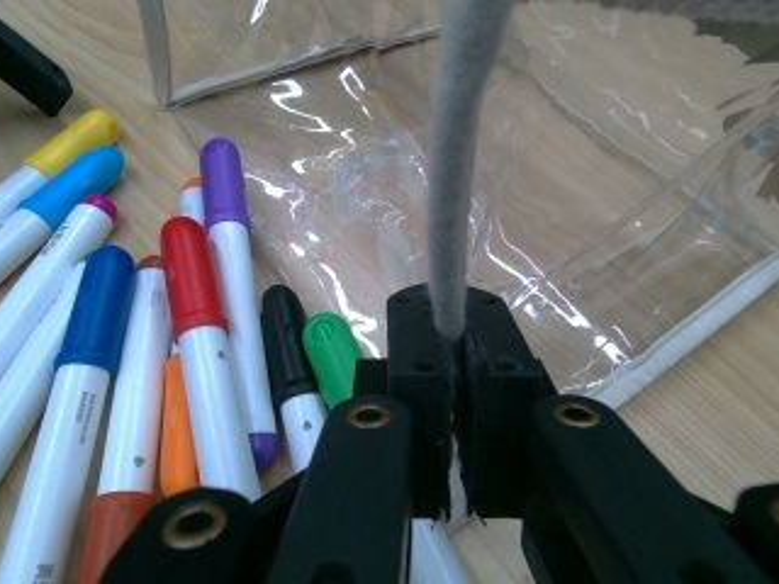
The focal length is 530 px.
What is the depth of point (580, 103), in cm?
31.0
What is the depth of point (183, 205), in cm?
21.3
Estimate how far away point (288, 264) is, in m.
0.22
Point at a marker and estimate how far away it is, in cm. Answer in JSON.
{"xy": [35, 556], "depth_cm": 11.9}
